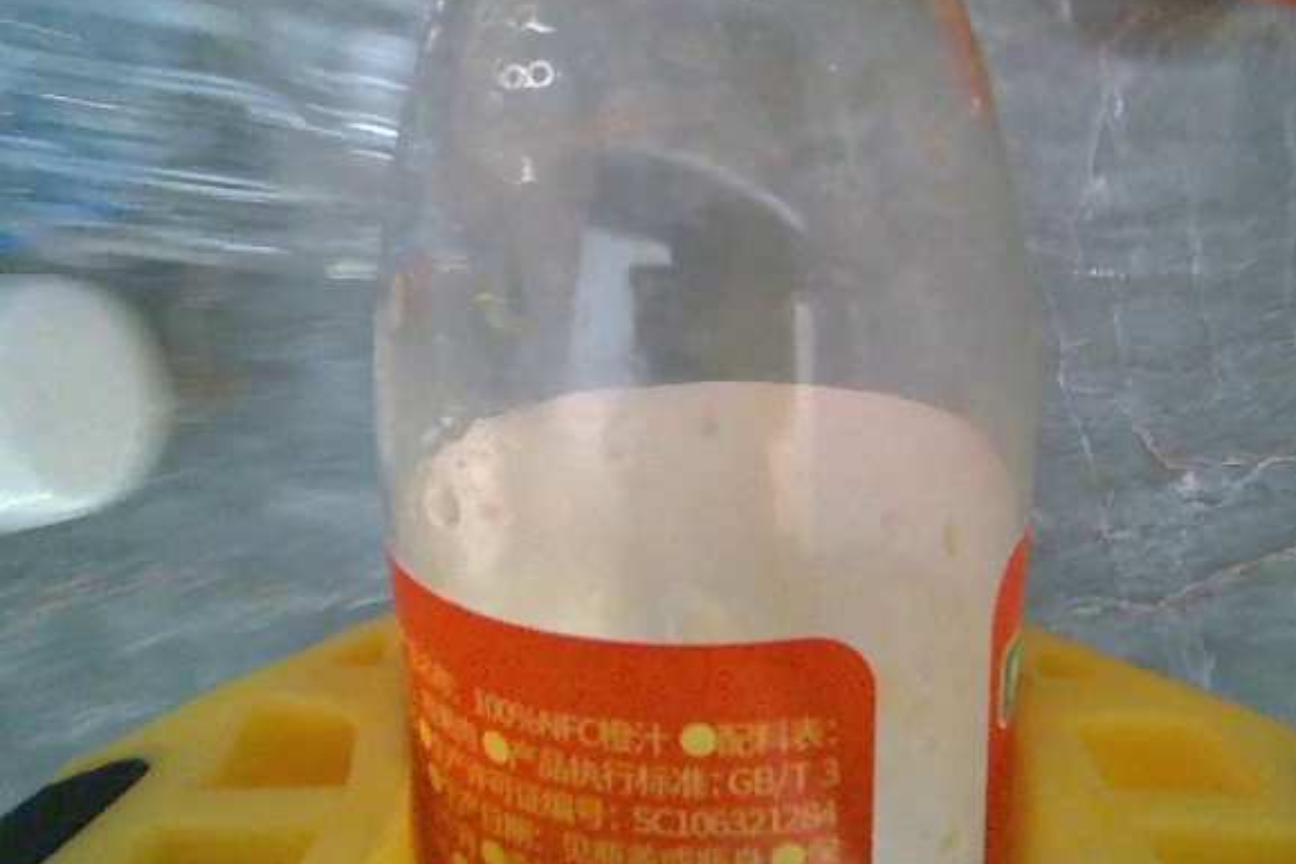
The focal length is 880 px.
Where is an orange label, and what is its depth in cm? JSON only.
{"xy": [576, 759], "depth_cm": 5.4}
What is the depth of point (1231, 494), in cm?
16.5
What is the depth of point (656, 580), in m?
0.06
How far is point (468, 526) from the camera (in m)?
0.06
